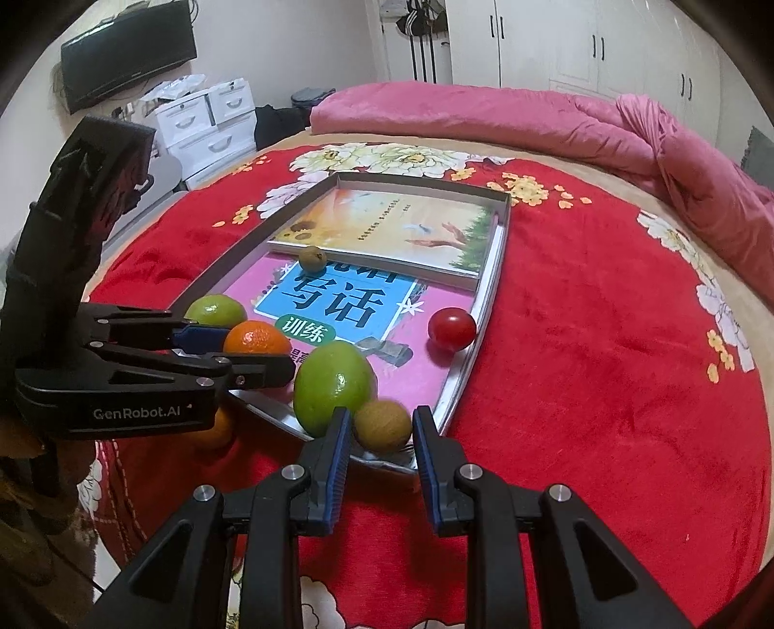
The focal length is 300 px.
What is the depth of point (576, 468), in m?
0.127
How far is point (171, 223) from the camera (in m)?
0.377
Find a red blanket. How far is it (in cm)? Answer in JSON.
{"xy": [614, 381], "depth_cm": 15.4}
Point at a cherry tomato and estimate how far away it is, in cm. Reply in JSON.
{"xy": [450, 328], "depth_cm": 17.1}
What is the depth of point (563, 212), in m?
0.278
